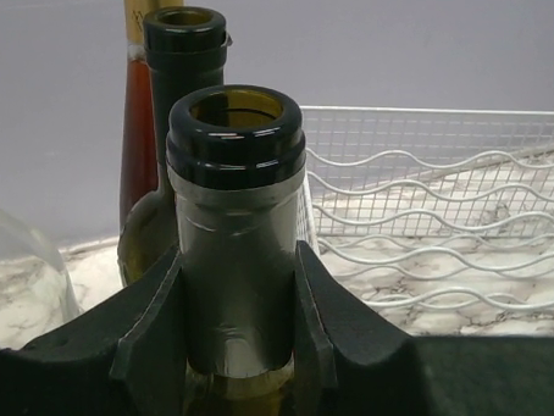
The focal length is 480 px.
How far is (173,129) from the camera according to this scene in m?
0.102

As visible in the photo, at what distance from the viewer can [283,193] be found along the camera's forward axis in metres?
0.104

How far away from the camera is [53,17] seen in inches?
14.25

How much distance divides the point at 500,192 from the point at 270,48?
345 millimetres

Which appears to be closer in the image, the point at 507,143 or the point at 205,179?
the point at 205,179

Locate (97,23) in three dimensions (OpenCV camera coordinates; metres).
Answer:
(-0.146, -0.149, 0.378)

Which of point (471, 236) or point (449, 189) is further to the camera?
point (449, 189)

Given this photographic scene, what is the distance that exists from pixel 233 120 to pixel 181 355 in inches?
2.35

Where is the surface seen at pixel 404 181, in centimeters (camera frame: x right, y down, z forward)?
(15.5, -3.3, 58.8)

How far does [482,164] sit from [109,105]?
48.5 centimetres

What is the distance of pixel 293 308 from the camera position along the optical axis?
0.124 m

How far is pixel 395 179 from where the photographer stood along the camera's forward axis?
60.5 centimetres

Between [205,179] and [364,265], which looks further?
[364,265]

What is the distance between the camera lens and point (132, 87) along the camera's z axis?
244 mm

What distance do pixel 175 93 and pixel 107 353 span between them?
12.1 centimetres

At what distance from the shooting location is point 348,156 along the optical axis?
55.7 centimetres

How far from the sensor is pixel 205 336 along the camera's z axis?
0.397ft

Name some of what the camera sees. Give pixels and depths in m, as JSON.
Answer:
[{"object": "green wine bottle", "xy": [236, 248], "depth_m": 0.108}]
